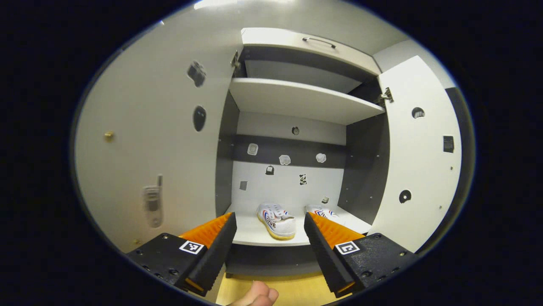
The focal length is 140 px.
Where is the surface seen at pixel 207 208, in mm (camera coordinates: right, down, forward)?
(-124, 121, 226)

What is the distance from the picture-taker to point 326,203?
0.583m

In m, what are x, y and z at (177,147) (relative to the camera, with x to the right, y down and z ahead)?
(-0.106, -0.009, 0.129)

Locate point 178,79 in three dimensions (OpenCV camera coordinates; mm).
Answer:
(-97, -90, 96)

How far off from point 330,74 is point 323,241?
0.573 m

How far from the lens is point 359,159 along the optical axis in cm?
46.3

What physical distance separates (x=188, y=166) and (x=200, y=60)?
0.165 metres

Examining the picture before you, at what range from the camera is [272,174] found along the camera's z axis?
22.15 inches

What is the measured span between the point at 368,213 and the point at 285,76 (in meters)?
0.679

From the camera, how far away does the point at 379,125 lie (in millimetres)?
343

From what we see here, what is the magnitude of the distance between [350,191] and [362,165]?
14.1cm

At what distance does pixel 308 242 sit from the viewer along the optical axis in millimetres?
281

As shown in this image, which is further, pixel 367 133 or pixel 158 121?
pixel 367 133

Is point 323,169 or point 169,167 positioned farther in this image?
point 323,169

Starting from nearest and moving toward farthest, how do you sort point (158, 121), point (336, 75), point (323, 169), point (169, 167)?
point (158, 121), point (169, 167), point (336, 75), point (323, 169)

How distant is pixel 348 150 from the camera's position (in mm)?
555

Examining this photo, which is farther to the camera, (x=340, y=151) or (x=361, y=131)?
(x=340, y=151)

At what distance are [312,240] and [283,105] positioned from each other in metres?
0.461

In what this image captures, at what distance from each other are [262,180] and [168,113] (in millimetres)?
496

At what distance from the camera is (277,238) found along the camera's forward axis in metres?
0.294

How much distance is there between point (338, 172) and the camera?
583 mm

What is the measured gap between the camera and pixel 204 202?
0.211 metres

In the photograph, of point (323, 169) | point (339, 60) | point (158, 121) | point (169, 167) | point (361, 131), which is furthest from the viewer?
point (323, 169)
